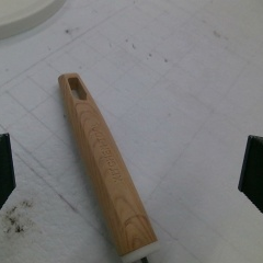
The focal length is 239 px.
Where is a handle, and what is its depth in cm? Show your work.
Location: (106, 164)
Endpoints: (87, 173), (122, 158)
Span in the image = √((122 - 87)² + (173 - 158)²) = 38 px
Actual span ≈ 2.2 cm
Distance from the camera = focal length × actual span / span in the image = 239 × 2.2 / 38 = 13.8 cm
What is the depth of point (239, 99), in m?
0.196
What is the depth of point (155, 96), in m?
0.184
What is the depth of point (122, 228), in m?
0.115
